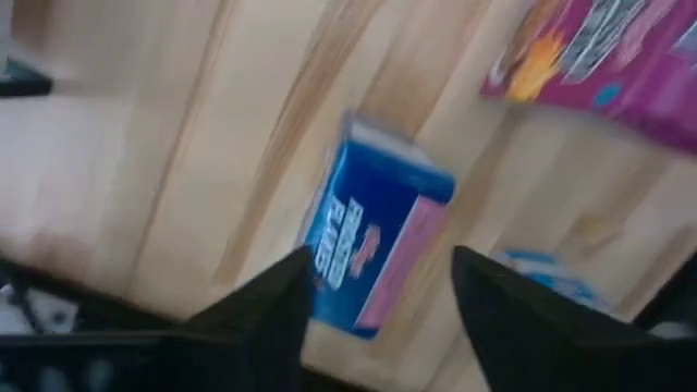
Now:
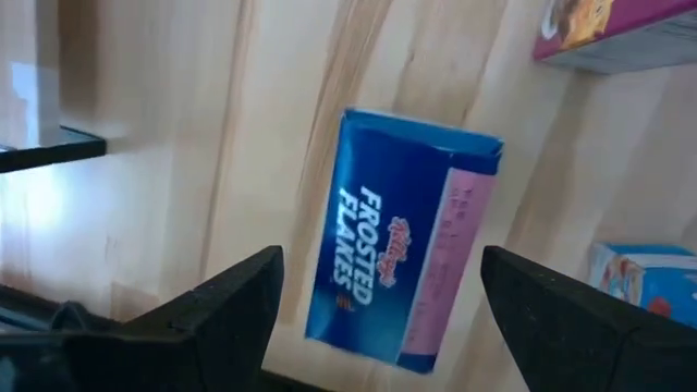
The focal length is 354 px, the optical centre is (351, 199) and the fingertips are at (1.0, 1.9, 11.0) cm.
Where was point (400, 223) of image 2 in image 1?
[373, 230]
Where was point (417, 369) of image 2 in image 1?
[363, 336]
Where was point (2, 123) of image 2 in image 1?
out of view
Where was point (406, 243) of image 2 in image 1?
[375, 246]
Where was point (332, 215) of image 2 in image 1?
[322, 214]
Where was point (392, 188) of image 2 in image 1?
[373, 204]
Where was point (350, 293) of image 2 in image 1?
[325, 277]
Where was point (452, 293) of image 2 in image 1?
[398, 287]
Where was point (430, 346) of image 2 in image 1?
[376, 322]
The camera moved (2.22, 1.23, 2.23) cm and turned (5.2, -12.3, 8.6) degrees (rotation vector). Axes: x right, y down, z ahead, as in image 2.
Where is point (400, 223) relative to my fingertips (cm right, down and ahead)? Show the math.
Same point in image 1: (373, 230)
Lens distortion: small
Without the rotation = (373, 230) rotated by (-5.2, 12.3, -8.6) degrees = (459, 255)
Parallax in x = 459 - 400 = 59 px
Pixels from centre = 459 - 351 = 108 px
Depth = (focal length * move right - pixels from centre * move ahead) / parallax = (354 * 2.22 - 108 * 2.23) / 59 = (785.88 - 240.84) / 59 = 545.04 / 59 = 9.2 cm
Right of the camera = (x - centre x) * depth / focal length = (400 - 351) * 9.2 / 354 = 1.3 cm
Down from the camera = (y - centre y) * depth / focal length = (223 - 199) * 9.2 / 354 = 0.6 cm
Offset = (right, down, depth) - fingertips = (1.3, 0.6, 9.2) - (1.0, 1.9, 11.0) = (0.3, -1.3, -1.8) cm
Would closing now pinch that exact spot? maybe
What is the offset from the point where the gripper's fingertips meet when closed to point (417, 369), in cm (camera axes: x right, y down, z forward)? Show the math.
Same point in image 1: (363, 336)
Lens distortion: small
Without the rotation = (363, 336) rotated by (-5.2, 12.3, -8.6) degrees = (468, 371)
Parallax in x = 468 - 417 = 51 px
Pixels from centre = 468 - 351 = 117 px
Depth = (focal length * move right - pixels from centre * move ahead) / parallax = (354 * 2.22 - 117 * 2.23) / 51 = (785.88 - 260.91) / 51 = 524.97 / 51 = 10.3 cm
Right of the camera = (x - centre x) * depth / focal length = (417 - 351) * 10.3 / 354 = 1.9 cm
Down from the camera = (y - centre y) * depth / focal length = (369 - 199) * 10.3 / 354 = 4.9 cm
Offset = (right, down, depth) - fingertips = (1.9, 4.9, 10.3) - (1.0, 1.9, 11.0) = (0.9, 3.0, -0.7) cm
Would closing now pinch that exact spot? no
